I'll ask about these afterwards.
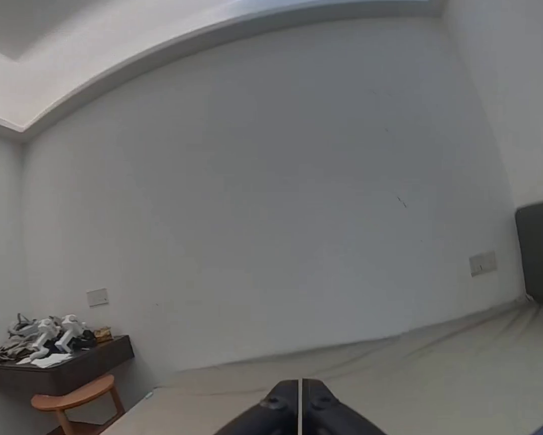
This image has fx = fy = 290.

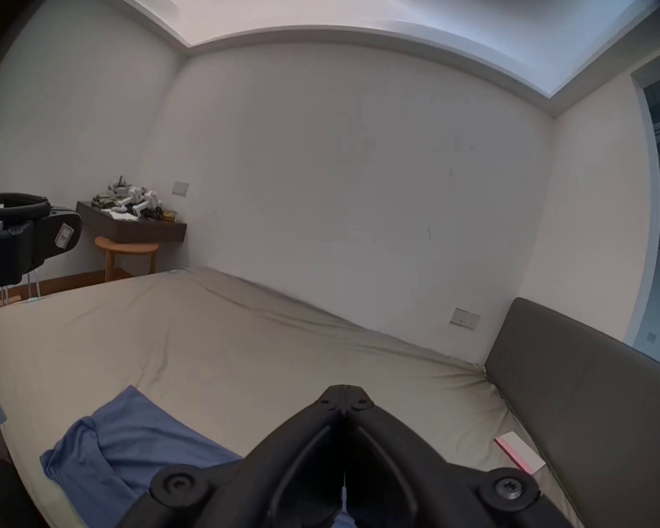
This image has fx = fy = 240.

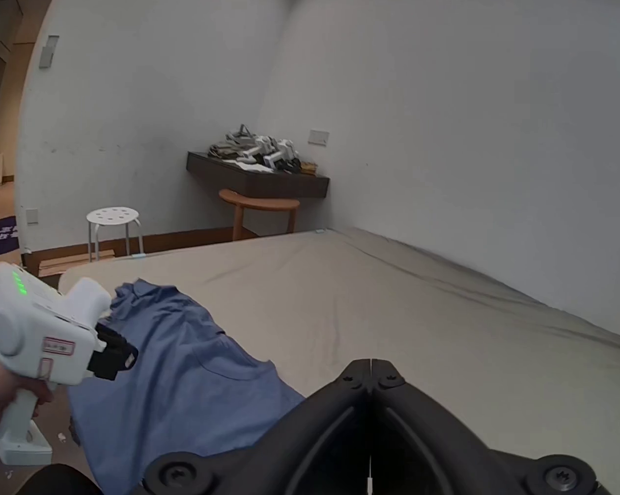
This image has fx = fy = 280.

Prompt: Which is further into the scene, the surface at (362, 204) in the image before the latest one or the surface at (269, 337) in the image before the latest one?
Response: The surface at (362, 204) in the image before the latest one is further.

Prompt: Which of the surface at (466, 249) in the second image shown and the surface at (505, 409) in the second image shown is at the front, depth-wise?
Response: Going with the surface at (505, 409) in the second image shown.

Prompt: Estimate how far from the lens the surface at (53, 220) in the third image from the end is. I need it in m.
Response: Around 1.66 metres.

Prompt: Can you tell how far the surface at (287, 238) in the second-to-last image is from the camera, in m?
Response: Its depth is about 1.45 metres.

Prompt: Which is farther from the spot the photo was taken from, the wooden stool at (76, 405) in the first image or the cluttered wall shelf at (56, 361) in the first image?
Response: That would be the cluttered wall shelf.

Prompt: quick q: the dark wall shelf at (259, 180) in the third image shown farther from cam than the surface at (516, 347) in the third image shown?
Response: Yes

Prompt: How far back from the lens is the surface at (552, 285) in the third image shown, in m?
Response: Roughly 0.93 metres.

